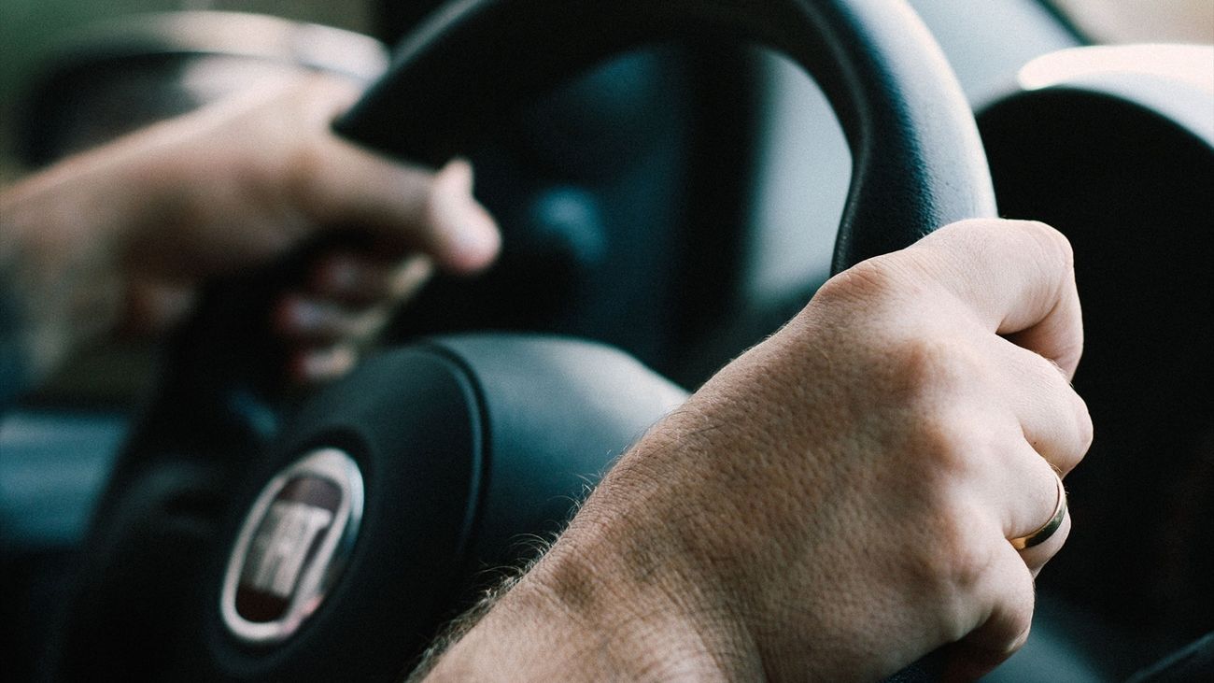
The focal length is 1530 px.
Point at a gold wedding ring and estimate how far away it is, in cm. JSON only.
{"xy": [1048, 525], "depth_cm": 32.4}
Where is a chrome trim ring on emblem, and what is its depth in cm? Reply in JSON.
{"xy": [292, 546], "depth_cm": 42.3}
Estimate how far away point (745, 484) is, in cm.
32.0
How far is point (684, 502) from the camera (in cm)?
32.5
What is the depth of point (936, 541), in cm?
30.6
